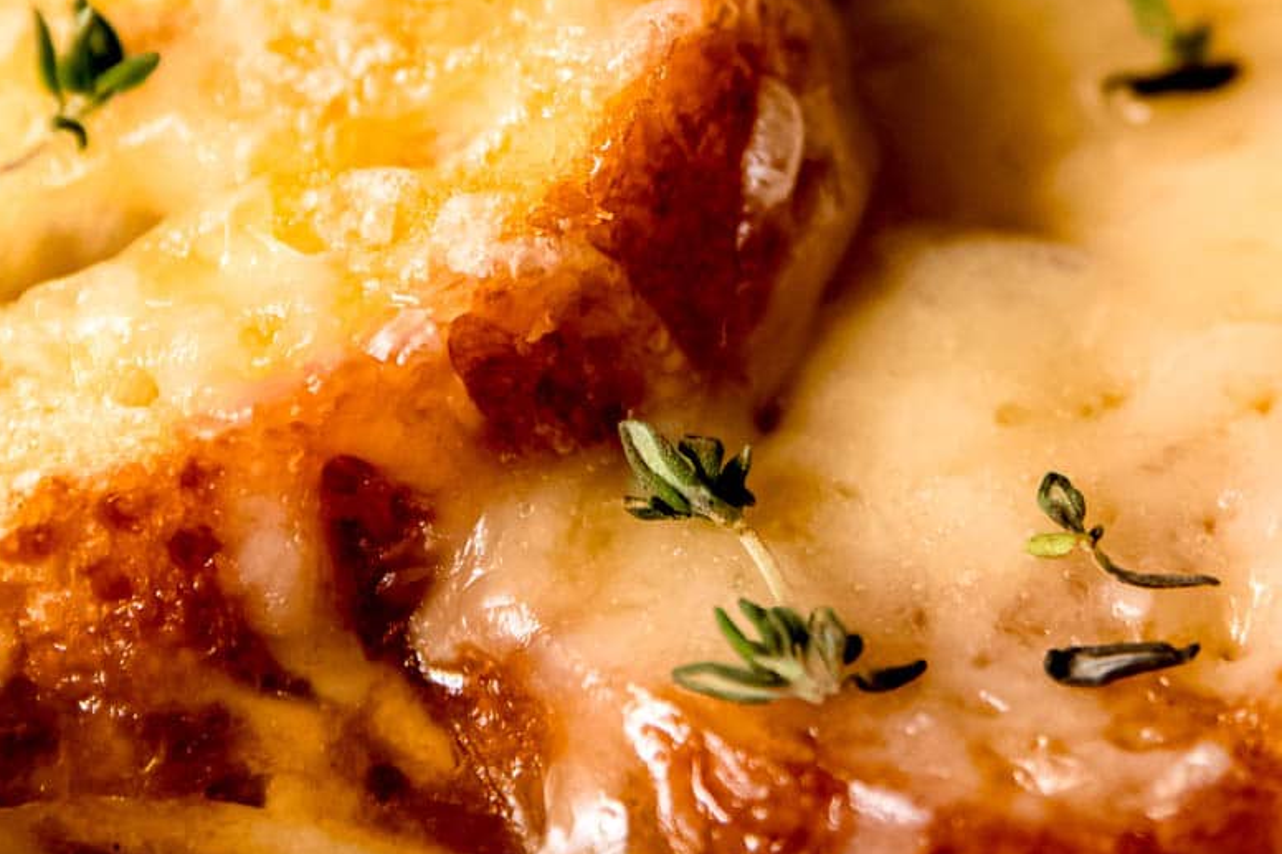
**Question:** Determine the distance from the toasted baguette slice located at (230, 223) to the surface at (1077, 697). Round it. Answer in a sentence.
**Answer:** It's about 4 centimeters.

**Question:** How far is the air hole in bread located at (55, 251) from where the picture was taken? Round it. Tell me briefly.
**Answer:** Roughly 21 centimeters.

**Question:** What is the true 3D distance from the green herb garnish located at (769, 626) to the air hole in bread located at (55, 251)? Round it. Tell me briefly.
**Answer:** Best guess: 4 centimeters.

**Question:** what depth is the green herb garnish located at (769, 626) at
Round it. Tell me briefly.
**Answer:** Somewhere near 19 centimeters.

